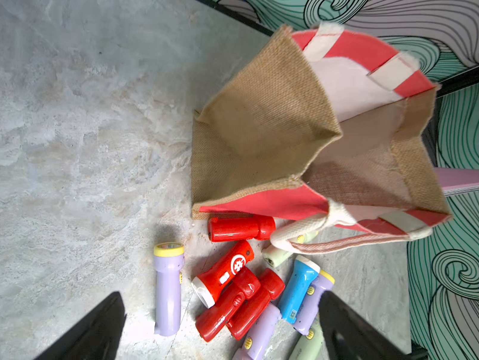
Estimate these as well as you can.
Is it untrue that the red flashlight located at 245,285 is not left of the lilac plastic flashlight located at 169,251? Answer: no
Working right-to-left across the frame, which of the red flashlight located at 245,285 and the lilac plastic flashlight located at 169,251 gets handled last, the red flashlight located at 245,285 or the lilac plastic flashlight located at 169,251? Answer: the lilac plastic flashlight
